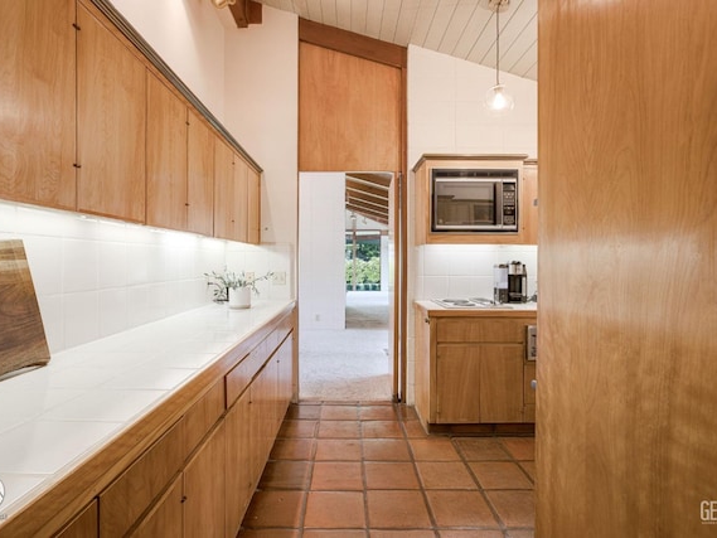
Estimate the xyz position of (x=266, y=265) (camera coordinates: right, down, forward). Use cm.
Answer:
(-82, -3, 350)

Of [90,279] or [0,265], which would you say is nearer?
[0,265]

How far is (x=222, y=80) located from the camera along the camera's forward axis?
3437 mm

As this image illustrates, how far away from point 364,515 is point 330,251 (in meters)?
5.38

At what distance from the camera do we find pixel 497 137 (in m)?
3.53

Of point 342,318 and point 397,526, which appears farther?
point 342,318

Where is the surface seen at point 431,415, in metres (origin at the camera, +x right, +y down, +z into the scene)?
(0.53, 1.06, 2.90)

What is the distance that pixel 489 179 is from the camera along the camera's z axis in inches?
125

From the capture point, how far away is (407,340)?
3.54m

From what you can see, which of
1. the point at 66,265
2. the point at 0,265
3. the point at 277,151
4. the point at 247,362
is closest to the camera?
the point at 0,265

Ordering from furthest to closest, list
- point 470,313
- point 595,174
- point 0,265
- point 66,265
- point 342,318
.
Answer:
point 342,318
point 470,313
point 66,265
point 0,265
point 595,174

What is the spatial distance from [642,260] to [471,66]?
3337 mm

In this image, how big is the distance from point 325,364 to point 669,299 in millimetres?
4308

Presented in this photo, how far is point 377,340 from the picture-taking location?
6113 millimetres

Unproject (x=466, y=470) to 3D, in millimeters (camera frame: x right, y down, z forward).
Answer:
(662, 1236, 2453)

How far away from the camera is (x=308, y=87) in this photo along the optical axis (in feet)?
11.5

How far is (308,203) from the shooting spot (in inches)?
281

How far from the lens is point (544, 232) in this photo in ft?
3.56

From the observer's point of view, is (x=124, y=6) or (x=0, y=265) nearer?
(x=0, y=265)

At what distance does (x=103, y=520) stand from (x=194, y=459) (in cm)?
45

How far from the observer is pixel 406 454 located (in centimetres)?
263

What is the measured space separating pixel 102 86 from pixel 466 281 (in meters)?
2.96

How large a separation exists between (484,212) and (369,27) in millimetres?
1828
